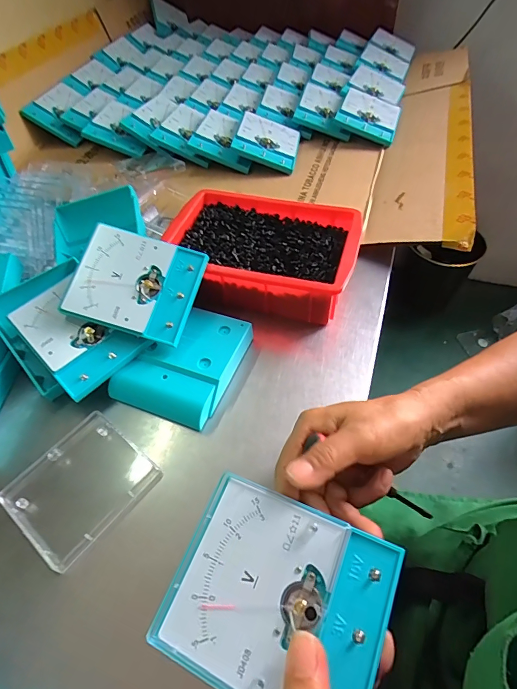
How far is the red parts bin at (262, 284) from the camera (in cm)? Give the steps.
Edges: (165, 230), (352, 273)
Physical size ≈ 21.6 cm
Size in the image = sqrt((352 - 165)^2 + (273 - 230)^2) = 192 px
Focal length ≈ 390 px
Distance = focal length * physical size / size in the image = 390 * 21.6 / 192 = 43.9 cm
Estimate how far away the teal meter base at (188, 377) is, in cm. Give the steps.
Edges: (209, 311), (153, 415)
Physical size ≈ 11.4 cm
Size in the image = sqrt((209 - 153)^2 + (415 - 311)^2) = 118 px
Distance = focal length * physical size / size in the image = 390 * 11.4 / 118 = 37.7 cm
